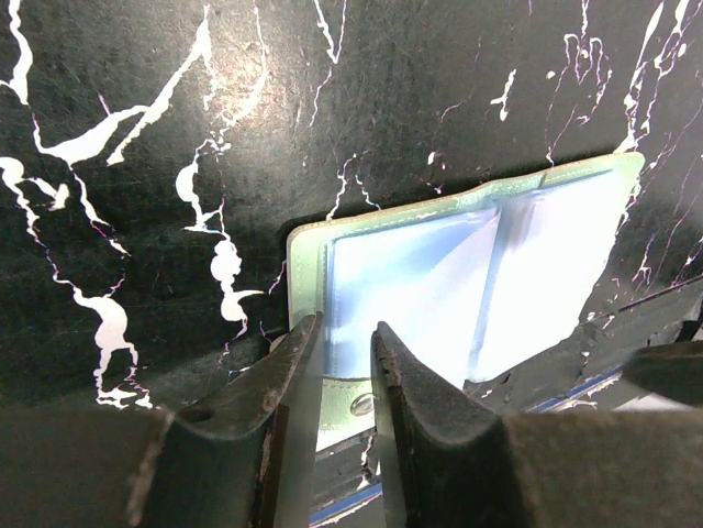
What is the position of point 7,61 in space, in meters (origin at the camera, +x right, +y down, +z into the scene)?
(-0.064, -0.037, 0.087)

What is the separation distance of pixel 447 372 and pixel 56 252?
0.160 m

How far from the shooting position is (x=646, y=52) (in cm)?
17.4

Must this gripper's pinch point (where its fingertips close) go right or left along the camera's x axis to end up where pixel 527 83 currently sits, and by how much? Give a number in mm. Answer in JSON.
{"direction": "right", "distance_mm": 59}

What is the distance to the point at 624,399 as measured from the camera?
0.374 metres

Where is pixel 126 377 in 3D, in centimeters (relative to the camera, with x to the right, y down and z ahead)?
(-6.5, 3.3, 13.6)

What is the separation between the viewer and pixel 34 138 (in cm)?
9.5

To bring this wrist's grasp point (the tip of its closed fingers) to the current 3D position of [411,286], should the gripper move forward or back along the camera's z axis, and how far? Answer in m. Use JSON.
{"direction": "forward", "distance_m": 0.021}

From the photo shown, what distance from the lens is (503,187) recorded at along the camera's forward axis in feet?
0.563

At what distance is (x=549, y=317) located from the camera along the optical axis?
23.7 centimetres

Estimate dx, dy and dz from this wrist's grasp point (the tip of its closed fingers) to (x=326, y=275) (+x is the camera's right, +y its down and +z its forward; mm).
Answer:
(-6, -16, 1)

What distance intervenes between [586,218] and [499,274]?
0.167ft

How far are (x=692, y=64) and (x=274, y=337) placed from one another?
20.0cm

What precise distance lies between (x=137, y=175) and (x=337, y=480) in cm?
18.3

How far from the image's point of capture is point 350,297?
0.159 m

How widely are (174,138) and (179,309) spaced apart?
4.9 cm

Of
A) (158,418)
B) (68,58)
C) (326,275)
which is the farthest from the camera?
(326,275)

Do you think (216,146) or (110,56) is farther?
(216,146)

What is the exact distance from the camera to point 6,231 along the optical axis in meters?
0.101

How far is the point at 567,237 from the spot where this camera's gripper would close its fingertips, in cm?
11.7

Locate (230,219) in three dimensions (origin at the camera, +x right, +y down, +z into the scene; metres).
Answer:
(-0.032, -0.012, 0.127)

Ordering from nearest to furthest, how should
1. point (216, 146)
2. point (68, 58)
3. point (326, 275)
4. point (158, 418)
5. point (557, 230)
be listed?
point (158, 418), point (68, 58), point (216, 146), point (326, 275), point (557, 230)

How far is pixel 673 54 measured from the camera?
183 mm

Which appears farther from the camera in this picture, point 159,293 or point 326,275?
point 326,275

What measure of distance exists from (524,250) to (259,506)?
162 mm

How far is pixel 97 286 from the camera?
118mm

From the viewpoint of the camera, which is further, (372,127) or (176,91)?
(372,127)
